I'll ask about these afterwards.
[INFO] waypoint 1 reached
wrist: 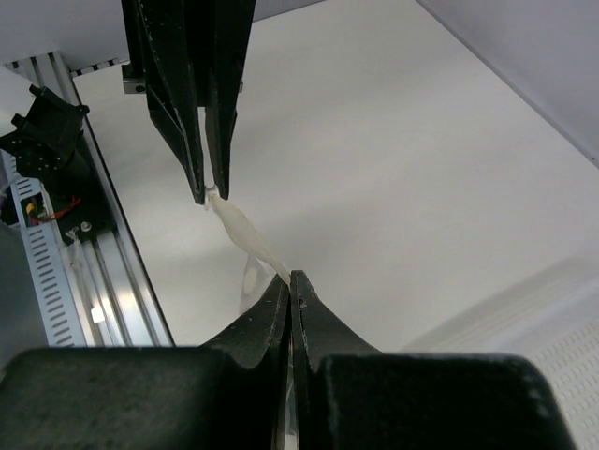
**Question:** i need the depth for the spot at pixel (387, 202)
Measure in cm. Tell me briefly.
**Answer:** 55.0cm or so.

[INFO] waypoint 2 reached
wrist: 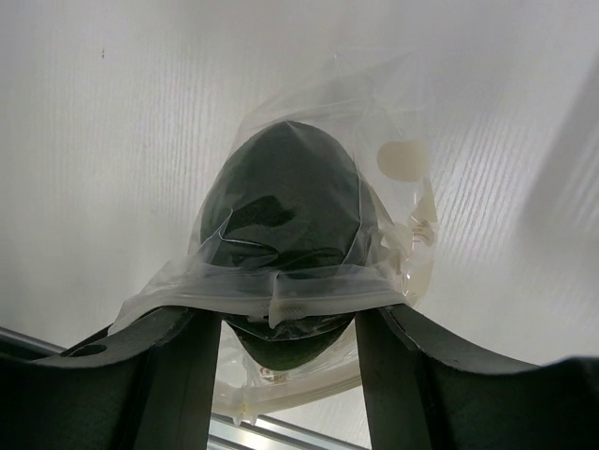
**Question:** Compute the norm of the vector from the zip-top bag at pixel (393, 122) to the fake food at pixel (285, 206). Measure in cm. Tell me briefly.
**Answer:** approx 14.6cm

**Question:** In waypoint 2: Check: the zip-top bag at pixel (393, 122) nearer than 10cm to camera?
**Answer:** Nope.

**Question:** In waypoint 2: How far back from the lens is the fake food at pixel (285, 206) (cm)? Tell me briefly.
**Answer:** 11.4cm, roughly.

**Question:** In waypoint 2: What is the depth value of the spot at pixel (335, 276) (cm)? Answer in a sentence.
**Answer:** The spot at pixel (335, 276) sits about 11.3cm away.

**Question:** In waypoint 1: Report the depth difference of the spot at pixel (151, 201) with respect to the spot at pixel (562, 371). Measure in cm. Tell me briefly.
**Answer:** By about 8.9cm.

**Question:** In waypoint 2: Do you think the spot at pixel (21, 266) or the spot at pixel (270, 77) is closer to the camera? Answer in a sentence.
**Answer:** The spot at pixel (270, 77) is closest.

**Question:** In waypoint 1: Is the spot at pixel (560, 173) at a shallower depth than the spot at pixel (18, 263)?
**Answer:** Nope.

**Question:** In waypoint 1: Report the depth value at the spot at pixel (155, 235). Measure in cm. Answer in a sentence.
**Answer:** The depth is 50.9cm.

